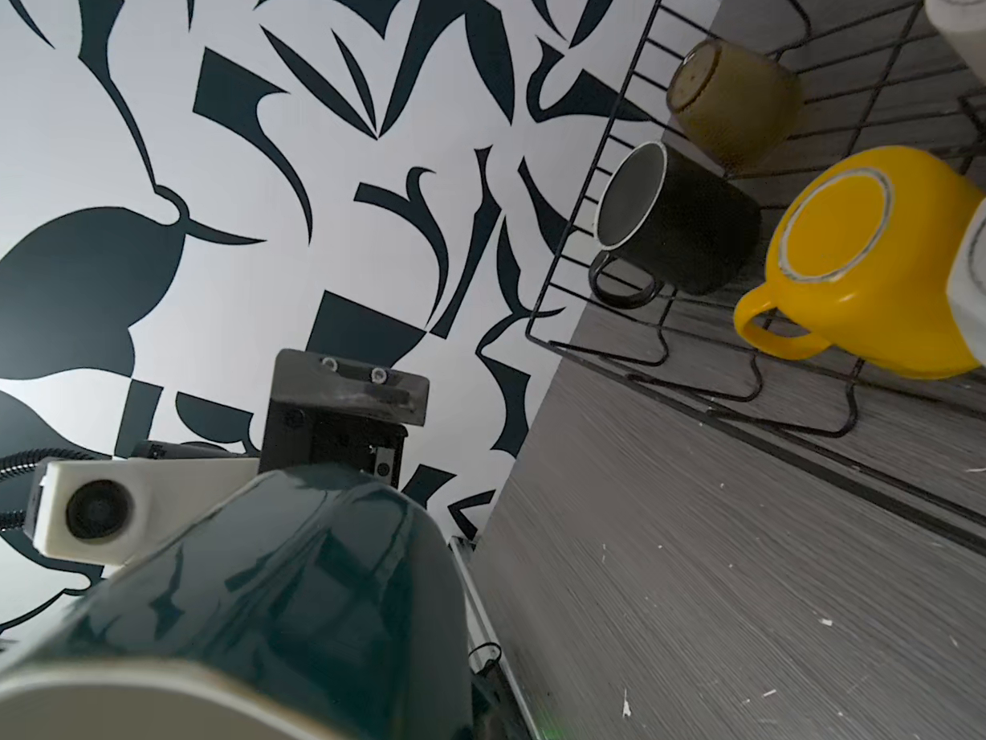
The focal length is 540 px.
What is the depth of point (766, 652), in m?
0.351
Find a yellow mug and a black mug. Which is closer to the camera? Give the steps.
Yellow mug: pixel (869, 232), depth ≈ 22.8 cm
Black mug: pixel (677, 222), depth ≈ 37.9 cm
Comparison: 22.8 < 37.9
Closer: yellow mug
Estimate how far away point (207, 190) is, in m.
0.542
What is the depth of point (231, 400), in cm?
62.1
